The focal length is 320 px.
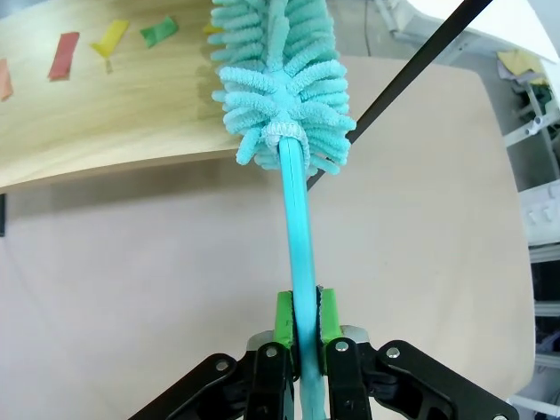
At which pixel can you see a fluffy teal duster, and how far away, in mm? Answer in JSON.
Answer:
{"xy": [284, 75], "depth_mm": 145}

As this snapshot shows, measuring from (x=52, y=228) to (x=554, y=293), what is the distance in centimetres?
189.5

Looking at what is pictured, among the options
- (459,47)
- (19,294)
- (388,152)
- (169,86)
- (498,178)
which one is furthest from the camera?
(459,47)

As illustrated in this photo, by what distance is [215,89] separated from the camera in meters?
0.22

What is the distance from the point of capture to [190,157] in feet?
0.71

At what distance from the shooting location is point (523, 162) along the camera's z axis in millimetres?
1760

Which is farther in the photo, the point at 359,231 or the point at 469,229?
the point at 469,229

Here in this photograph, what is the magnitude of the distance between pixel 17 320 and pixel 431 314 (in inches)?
21.72

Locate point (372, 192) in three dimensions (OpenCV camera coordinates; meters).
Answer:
(0.120, -0.024, 0.408)

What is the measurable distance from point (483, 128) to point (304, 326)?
1.732ft

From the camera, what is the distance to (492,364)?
0.40 m

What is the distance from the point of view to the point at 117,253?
1.099 ft

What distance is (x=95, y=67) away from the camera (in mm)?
206

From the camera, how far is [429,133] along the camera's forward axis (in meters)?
0.45

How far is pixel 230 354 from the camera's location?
33.9 cm

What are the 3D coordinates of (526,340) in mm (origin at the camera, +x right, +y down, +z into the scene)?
(447, 232, 425)

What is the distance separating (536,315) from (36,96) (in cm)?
193.0

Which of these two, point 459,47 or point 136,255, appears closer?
point 136,255
